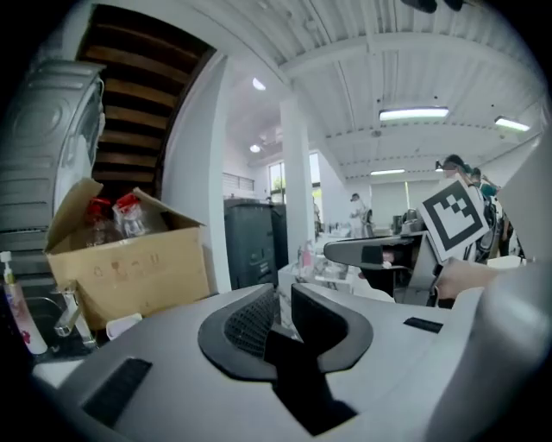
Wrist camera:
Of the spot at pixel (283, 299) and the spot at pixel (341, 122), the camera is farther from the spot at pixel (341, 122).
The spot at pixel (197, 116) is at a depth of 0.85 m.
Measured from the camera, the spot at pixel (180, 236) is 0.36 m away.
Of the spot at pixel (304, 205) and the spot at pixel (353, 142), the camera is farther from the spot at pixel (353, 142).
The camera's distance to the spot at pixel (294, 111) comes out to 1.28 m.
